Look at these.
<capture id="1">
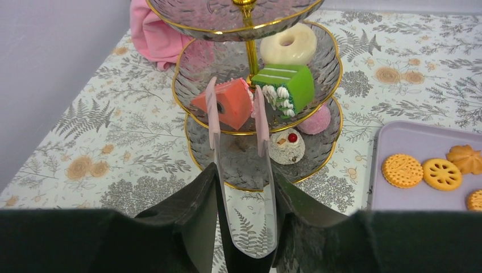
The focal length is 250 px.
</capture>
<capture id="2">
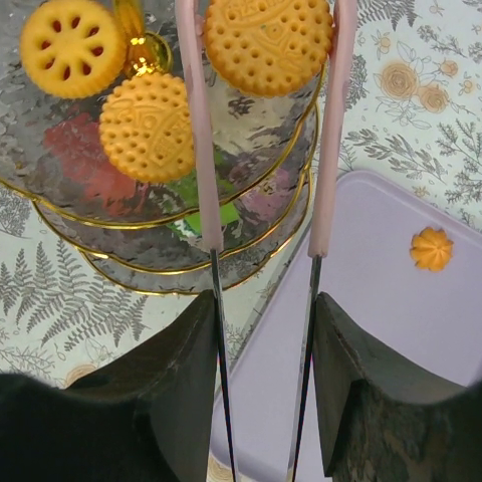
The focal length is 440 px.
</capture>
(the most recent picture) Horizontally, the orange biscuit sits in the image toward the left.
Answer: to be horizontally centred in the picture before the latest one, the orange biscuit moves left.
